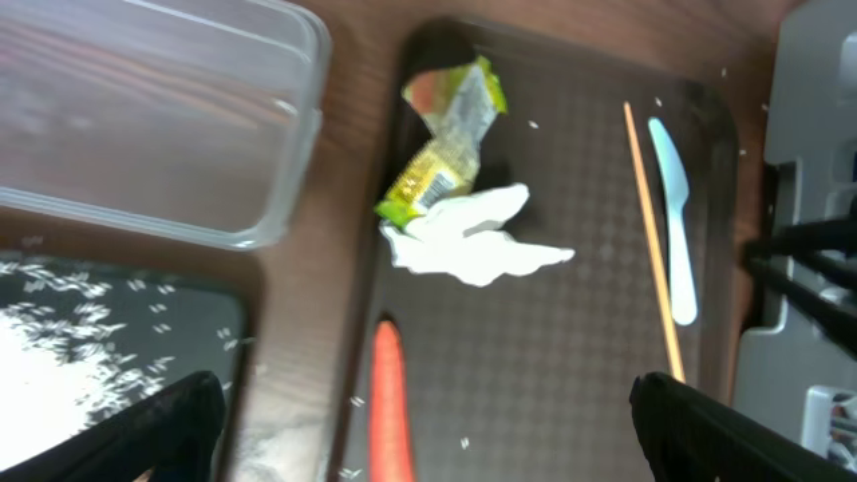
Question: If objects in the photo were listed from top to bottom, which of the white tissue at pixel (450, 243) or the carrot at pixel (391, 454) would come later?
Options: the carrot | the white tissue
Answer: the carrot

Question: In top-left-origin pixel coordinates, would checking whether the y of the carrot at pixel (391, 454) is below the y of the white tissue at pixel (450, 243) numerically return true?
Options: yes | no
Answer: no

